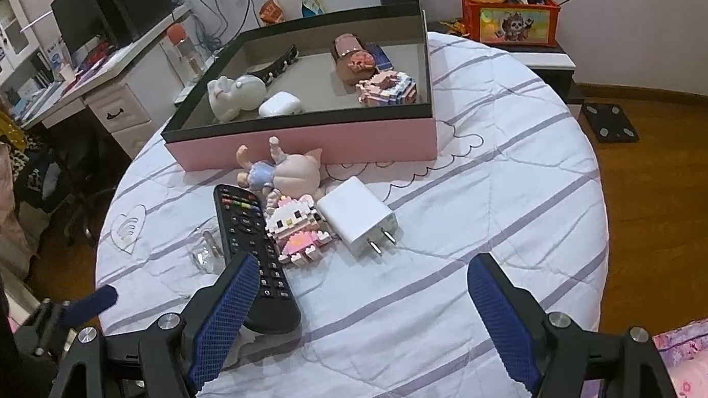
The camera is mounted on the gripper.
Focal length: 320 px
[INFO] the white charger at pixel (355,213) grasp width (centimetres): 5.4
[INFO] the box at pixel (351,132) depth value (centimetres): 25.7
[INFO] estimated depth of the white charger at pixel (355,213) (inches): 8.9
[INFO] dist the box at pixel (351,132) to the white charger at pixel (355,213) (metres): 0.070
